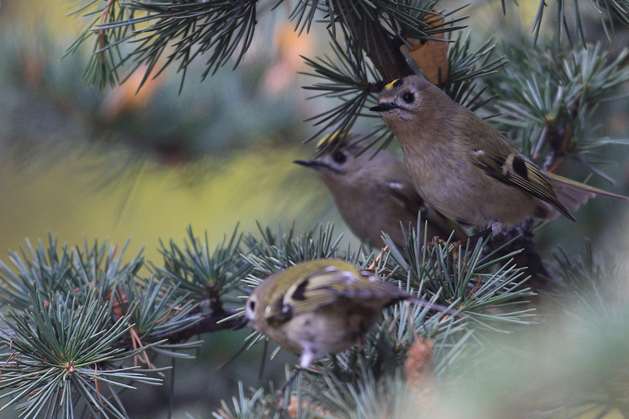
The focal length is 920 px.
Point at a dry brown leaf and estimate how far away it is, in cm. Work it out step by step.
Location: (432, 53)
Opposite edges: (432, 10), (434, 84)
Span in pixels = √((434 - 432)² + (84 - 10)²) = 74 px
Physical span ≈ 2.2 cm
Distance = focal length × physical span / span in pixels = 920 × 2.2 / 74 = 27.4 cm
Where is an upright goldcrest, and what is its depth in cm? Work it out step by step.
Location: (472, 161)
Opposite edges: (378, 104), (574, 219)
Span in pixels = √((574 - 378)² + (219 - 104)²) = 227 px
Physical span ≈ 7.6 cm
Distance = focal length × physical span / span in pixels = 920 × 7.6 / 227 = 30.8 cm
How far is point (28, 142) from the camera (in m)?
0.357
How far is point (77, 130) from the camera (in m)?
0.353
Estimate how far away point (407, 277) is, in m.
0.244
